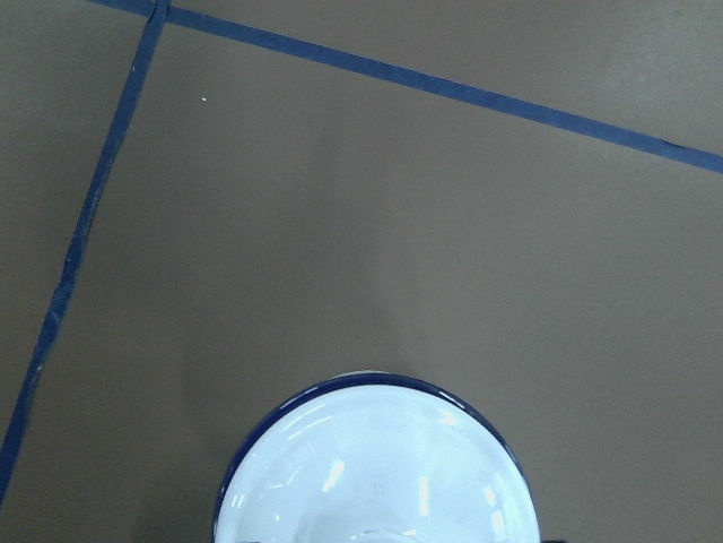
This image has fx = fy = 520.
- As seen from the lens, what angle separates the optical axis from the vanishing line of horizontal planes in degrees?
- 84°
